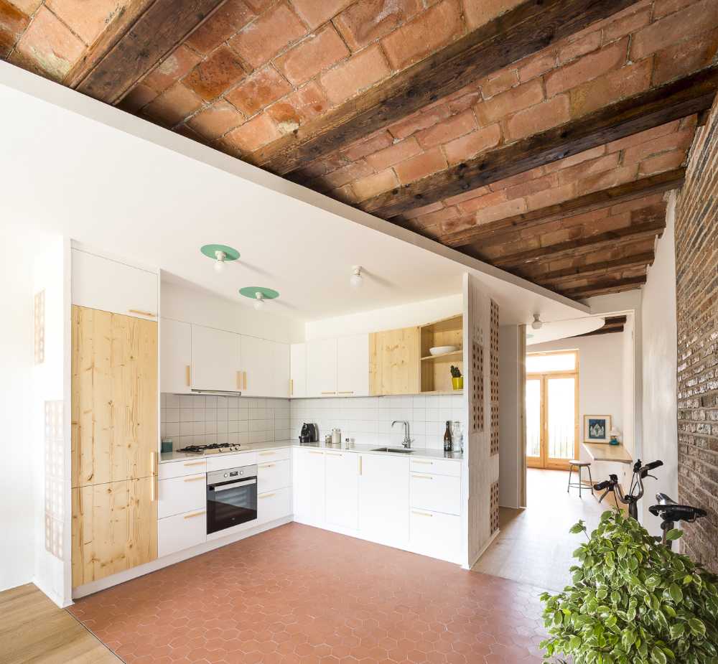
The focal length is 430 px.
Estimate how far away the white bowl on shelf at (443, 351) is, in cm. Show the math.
Edges: (429, 352), (458, 348)
Physical size ~ 28.0 cm
Size in the image = sqrt((458 - 429)**2 + (352 - 348)**2) = 29 px
Depth = focal length * physical size / size in the image = 430 * 28.0 / 29 = 415.2 cm
